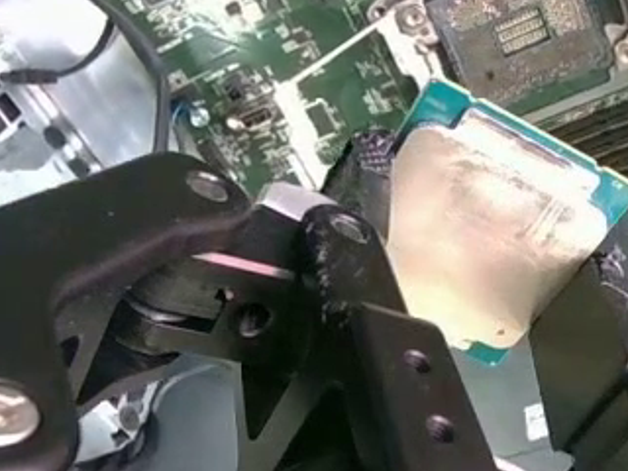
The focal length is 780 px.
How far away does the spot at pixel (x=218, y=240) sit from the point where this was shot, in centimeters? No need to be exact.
10 centimeters

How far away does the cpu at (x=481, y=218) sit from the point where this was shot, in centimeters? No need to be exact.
14 centimeters

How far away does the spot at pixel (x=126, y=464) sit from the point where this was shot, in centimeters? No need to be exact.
35 centimeters

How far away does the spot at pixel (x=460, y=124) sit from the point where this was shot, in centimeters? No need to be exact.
13 centimeters

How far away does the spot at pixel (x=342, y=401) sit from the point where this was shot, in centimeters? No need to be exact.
9 centimeters

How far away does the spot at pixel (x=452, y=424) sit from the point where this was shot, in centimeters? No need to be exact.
8 centimeters

